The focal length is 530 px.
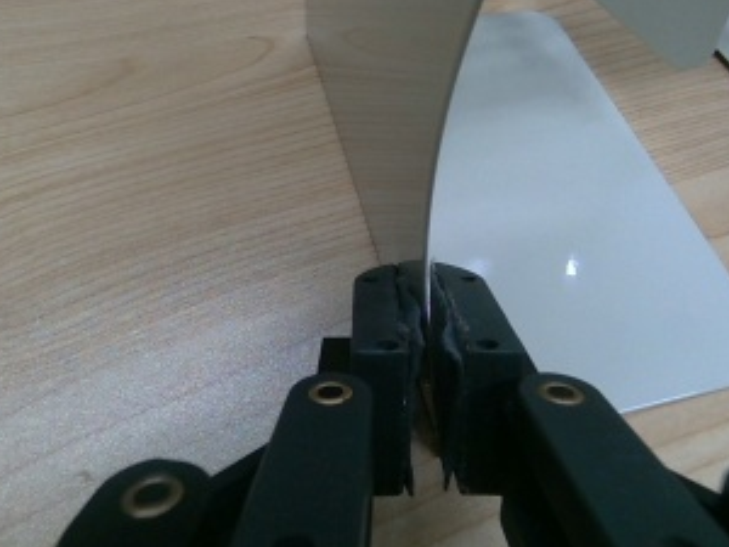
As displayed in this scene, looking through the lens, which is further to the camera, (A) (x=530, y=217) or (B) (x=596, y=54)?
(B) (x=596, y=54)

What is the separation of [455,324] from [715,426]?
0.071 m

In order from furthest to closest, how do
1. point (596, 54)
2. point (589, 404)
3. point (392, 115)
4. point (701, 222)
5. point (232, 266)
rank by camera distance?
point (596, 54) → point (701, 222) → point (232, 266) → point (392, 115) → point (589, 404)

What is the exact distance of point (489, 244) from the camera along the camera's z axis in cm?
13.1

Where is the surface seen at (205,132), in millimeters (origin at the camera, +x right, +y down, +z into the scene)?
(-43, -38, 143)

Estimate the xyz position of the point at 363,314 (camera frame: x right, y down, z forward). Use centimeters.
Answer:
(0.0, 0.7, 8.4)

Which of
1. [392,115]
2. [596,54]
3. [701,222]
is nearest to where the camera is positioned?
[392,115]

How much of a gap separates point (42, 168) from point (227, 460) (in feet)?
0.290

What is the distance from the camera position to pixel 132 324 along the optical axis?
0.111 m

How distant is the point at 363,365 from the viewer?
75 millimetres

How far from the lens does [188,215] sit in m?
0.127

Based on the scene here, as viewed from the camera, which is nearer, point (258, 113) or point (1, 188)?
point (1, 188)

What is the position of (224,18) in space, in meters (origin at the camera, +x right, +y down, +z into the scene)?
(-0.045, -0.082, 0.171)

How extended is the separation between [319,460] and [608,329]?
0.088 m

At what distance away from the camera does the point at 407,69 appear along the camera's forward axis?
82mm

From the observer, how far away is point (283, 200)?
13.2 cm

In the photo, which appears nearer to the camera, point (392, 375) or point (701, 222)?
point (392, 375)

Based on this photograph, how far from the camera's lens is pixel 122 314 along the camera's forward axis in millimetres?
112

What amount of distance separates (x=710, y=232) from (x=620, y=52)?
76 millimetres

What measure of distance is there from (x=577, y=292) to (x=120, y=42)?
149 mm

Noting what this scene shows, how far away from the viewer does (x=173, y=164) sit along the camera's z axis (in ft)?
0.446

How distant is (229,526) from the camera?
0.061 metres

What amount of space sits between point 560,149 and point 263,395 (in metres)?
0.107
